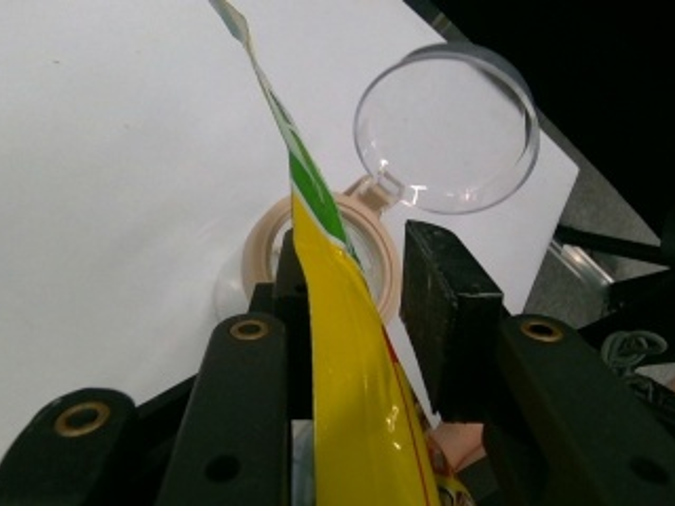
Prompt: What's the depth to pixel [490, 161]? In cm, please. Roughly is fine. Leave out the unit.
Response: 20

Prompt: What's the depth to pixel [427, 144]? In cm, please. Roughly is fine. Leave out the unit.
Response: 21

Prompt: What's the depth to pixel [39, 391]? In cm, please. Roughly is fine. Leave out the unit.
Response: 23

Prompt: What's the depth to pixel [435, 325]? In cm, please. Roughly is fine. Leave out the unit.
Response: 9

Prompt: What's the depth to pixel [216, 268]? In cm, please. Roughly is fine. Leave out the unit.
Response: 29

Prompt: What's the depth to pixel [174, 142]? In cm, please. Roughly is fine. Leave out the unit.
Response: 30

